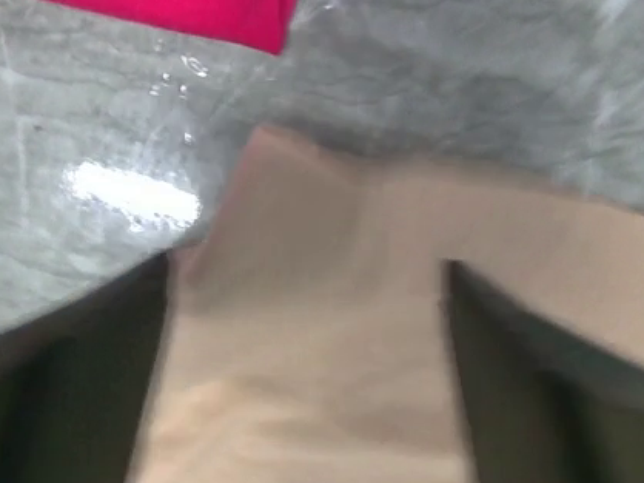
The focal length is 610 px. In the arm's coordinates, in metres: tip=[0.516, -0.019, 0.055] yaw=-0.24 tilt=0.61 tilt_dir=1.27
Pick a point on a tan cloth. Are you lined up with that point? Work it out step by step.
Tan cloth: pixel (304, 445)
Spot straight below the gripper: (307, 221)
Error right in the image ≈ -0.001 m
Error up in the image ≈ -0.085 m
Image right, in the arm's axes = (cos(yaw), sin(yaw)) = (cos(-0.24), sin(-0.24)) = (0.971, -0.238)
Image up, in the arm's axes = (-sin(yaw), cos(yaw)) = (0.238, 0.971)
Move = error right × image right + error up × image up = -0.001 × (0.971, -0.238) + (-0.085) × (0.238, 0.971) = (-0.021, -0.082) m
New position = tip + move = (0.516, -0.019) + (-0.021, -0.082) = (0.495, -0.101) m
Distance to move = √((-0.021)² + (-0.082)²) = 0.085 m
Lined up (within 0.02 m)? 0.085 ≥ 0.02, so no
